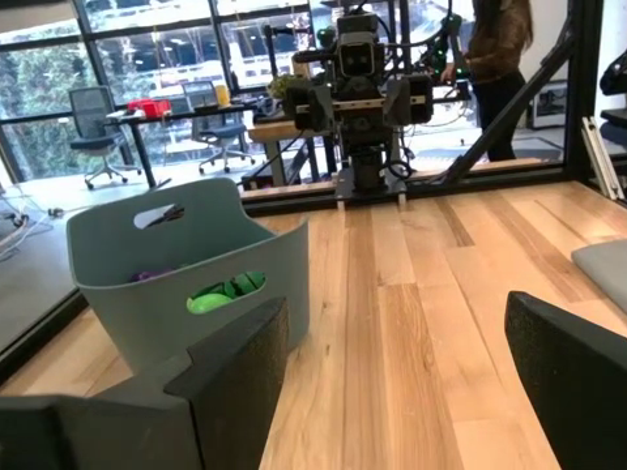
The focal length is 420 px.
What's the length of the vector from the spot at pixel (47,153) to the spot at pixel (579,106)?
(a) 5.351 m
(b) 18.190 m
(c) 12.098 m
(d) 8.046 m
a
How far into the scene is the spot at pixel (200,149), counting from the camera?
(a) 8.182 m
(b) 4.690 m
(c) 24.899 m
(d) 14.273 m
b
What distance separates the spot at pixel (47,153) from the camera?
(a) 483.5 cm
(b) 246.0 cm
a
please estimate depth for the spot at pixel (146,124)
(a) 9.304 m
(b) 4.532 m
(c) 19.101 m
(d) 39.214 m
b
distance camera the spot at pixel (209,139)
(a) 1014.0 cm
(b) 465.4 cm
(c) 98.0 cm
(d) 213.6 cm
b
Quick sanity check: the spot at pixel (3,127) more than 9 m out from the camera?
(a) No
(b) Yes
a
